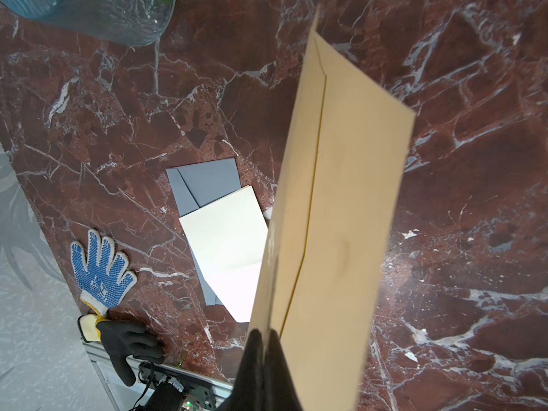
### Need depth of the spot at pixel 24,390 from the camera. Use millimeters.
493

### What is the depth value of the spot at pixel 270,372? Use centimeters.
7.0

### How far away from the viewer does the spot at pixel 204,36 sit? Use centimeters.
25.0

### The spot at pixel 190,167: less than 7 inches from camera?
no

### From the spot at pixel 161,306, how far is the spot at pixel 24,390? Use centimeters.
41.4

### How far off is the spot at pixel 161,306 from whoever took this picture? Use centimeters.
43.7

